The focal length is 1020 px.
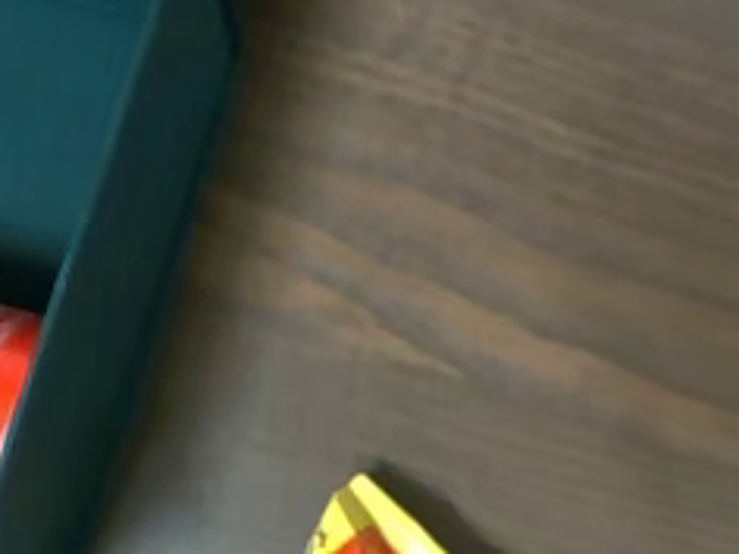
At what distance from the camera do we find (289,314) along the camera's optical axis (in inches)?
12.23

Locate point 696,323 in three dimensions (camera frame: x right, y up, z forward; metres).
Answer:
(0.101, -0.015, 0.312)

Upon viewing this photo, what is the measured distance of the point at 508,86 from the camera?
0.330m

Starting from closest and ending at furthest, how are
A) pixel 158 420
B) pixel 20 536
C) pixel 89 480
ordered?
pixel 20 536 < pixel 89 480 < pixel 158 420

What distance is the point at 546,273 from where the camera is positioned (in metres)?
0.315

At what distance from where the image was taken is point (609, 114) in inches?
12.92

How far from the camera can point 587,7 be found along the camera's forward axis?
0.337 meters

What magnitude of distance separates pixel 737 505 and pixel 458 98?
15.2 centimetres

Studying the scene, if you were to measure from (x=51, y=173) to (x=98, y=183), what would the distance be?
9.1 centimetres

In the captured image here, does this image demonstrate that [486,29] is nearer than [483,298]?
No

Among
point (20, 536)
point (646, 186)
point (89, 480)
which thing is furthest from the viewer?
point (646, 186)

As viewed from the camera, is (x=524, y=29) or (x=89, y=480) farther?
(x=524, y=29)

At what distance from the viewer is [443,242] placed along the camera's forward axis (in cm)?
31.7

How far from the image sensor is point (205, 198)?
1.046 feet

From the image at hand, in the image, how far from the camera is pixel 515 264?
31.6cm

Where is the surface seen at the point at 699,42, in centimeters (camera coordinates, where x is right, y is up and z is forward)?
(10.7, 7.5, 33.5)

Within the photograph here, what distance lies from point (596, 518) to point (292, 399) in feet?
0.321

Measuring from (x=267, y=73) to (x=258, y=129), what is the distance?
1.9 centimetres

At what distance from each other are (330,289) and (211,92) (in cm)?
6.8

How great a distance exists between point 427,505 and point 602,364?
69mm

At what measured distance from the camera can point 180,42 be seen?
10.37 inches

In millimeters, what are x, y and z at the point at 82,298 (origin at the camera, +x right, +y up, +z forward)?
(-67, -5, 242)

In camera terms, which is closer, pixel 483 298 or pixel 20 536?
pixel 20 536
